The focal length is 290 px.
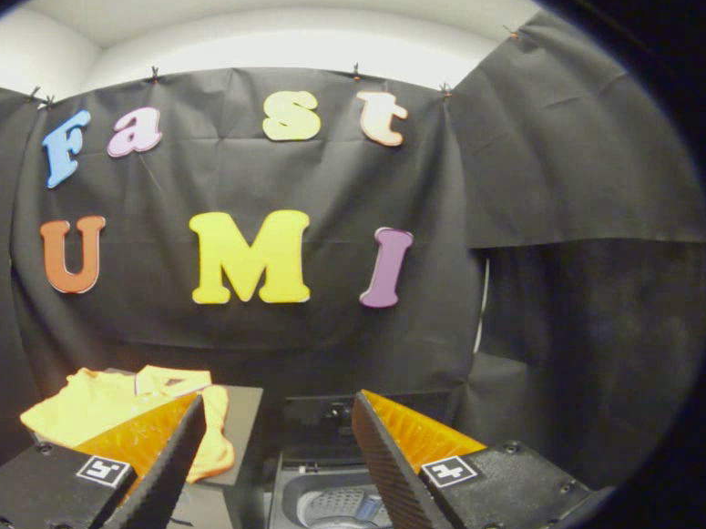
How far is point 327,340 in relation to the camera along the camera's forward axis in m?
0.881

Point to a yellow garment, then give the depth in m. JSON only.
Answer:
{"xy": [108, 404], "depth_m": 0.290}

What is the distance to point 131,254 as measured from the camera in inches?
26.96

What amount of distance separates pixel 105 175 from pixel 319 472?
1140mm

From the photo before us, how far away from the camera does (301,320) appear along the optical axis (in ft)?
2.777

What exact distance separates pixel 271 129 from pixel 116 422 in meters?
0.930

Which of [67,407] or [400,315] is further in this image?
[400,315]

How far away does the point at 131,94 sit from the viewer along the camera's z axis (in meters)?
0.656

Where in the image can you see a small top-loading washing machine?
[332, 515]

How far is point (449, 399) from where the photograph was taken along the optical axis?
0.554 m

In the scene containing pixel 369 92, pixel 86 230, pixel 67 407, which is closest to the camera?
pixel 67 407

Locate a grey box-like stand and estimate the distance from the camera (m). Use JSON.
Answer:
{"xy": [240, 425], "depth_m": 0.353}

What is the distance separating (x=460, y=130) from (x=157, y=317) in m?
1.213

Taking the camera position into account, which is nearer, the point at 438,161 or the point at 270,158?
the point at 270,158

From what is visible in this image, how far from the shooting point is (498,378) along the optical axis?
78.3 cm

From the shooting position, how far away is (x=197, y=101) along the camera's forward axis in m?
0.730

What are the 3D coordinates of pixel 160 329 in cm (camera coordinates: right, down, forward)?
(-56.6, 22.0, 72.0)

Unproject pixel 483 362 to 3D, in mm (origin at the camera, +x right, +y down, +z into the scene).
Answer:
(457, 356, 862)

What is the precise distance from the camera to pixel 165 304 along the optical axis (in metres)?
0.720

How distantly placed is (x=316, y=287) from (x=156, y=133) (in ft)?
2.550
